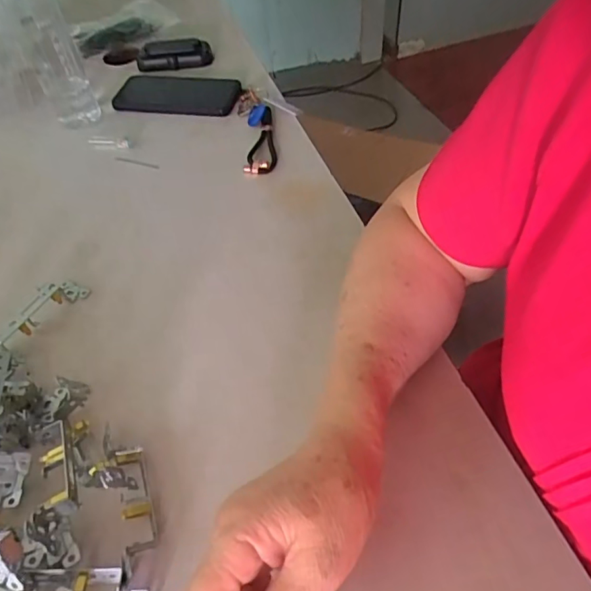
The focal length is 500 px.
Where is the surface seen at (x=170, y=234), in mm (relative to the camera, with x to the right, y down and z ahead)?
(-127, -63, 505)

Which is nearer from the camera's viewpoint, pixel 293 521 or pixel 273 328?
pixel 293 521

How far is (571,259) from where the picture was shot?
0.239 metres

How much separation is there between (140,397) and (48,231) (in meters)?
0.243

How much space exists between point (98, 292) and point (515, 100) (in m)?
0.381

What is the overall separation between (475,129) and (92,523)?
0.367m

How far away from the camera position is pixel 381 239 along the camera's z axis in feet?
1.306

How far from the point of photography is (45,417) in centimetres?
38.8

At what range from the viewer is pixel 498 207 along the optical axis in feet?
0.993

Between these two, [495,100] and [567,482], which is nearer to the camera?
[567,482]

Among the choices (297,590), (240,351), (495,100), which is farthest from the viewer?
(240,351)

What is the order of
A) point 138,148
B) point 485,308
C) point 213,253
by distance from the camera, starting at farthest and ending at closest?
point 485,308, point 138,148, point 213,253

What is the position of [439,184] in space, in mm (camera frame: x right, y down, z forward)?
(103, -79, 354)

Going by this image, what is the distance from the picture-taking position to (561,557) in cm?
31.1

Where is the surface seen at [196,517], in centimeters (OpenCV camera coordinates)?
(-6.8, 15.3, 34.2)

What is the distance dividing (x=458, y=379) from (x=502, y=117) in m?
0.200

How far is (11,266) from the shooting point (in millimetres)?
500

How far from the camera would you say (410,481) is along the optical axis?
1.118 feet

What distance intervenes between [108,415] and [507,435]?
30.9cm

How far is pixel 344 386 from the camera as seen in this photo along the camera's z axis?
0.312 metres

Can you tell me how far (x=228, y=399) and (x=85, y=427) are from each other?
0.108 metres

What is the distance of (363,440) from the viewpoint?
282mm

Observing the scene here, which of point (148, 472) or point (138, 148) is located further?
point (138, 148)
